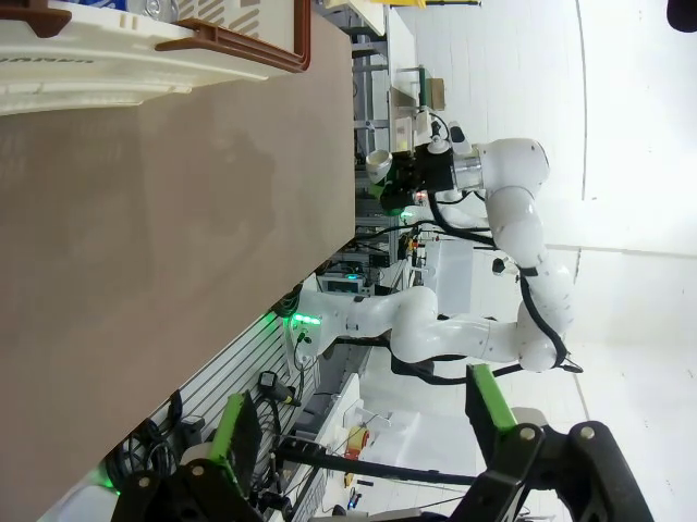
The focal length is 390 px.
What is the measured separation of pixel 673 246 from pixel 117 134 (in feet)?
16.48

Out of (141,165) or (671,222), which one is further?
(671,222)

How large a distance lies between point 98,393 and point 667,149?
16.113ft

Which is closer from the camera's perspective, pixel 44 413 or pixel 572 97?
pixel 44 413

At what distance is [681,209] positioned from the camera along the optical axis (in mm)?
3206

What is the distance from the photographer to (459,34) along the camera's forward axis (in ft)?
11.55

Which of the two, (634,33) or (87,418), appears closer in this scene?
(87,418)

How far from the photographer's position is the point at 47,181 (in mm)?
277

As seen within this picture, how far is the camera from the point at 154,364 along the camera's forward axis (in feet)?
1.49

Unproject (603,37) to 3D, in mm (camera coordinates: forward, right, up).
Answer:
(2991, 2780, 2462)

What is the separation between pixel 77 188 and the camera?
1.041ft

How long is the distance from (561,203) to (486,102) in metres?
1.34

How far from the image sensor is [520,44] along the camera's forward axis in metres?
3.35

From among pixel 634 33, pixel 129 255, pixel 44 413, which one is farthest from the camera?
pixel 634 33

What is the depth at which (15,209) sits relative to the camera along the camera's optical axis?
0.800 feet

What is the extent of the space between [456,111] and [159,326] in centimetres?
404.7

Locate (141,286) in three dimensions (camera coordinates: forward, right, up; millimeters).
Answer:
(430, -239, -20)

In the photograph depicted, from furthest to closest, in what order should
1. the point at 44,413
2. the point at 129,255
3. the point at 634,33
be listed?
the point at 634,33, the point at 129,255, the point at 44,413

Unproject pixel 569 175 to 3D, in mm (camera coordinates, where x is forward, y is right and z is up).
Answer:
(3621, 2403, 993)

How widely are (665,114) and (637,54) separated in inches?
28.20

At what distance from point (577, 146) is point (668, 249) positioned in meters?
1.64

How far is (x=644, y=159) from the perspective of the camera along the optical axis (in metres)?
3.25

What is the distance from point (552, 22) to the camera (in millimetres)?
3146
